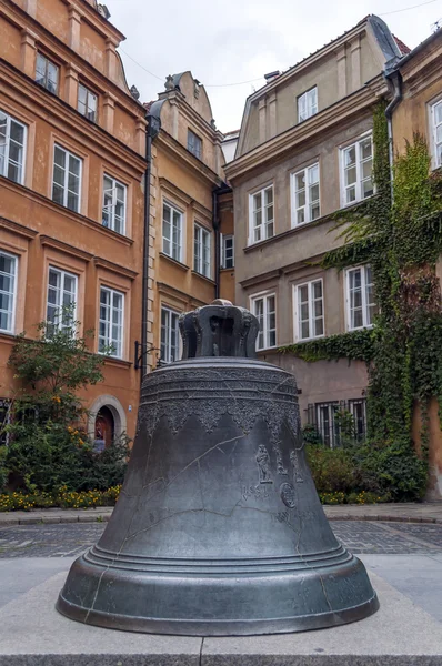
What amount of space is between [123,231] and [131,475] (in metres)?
16.5

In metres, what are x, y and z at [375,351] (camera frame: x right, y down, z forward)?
(3.89, 0.46, 17.08)

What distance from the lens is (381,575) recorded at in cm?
489

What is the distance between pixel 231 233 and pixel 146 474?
21.3 metres

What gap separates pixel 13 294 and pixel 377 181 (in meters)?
9.62

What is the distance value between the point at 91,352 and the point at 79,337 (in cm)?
71

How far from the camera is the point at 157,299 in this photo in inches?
822

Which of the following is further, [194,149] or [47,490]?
[194,149]

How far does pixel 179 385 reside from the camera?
161 inches

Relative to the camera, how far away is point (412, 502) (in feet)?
50.3

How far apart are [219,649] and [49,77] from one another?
57.0 ft

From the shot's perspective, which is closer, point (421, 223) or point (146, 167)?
point (421, 223)

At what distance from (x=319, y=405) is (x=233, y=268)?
289 inches

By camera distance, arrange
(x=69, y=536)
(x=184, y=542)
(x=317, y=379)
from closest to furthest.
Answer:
(x=184, y=542) → (x=69, y=536) → (x=317, y=379)

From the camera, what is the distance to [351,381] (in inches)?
702

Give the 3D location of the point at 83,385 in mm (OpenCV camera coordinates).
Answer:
(-3350, 1288, 16594)

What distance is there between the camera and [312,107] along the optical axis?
2120 cm

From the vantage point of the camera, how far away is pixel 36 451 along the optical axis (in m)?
14.4

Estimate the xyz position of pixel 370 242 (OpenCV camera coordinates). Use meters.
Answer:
(3.91, -2.37, 17.77)

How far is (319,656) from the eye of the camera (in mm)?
2902

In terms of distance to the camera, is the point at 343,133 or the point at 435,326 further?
the point at 343,133

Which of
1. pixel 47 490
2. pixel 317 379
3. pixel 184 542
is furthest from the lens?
pixel 317 379

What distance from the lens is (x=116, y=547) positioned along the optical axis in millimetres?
3834
